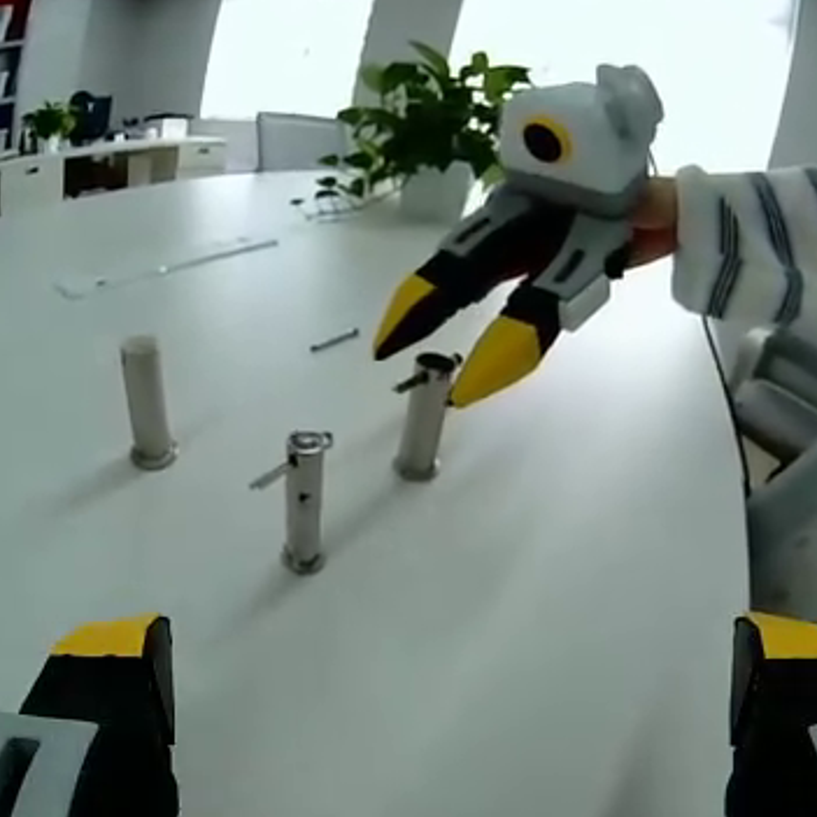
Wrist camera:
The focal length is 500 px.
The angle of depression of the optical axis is 32°.
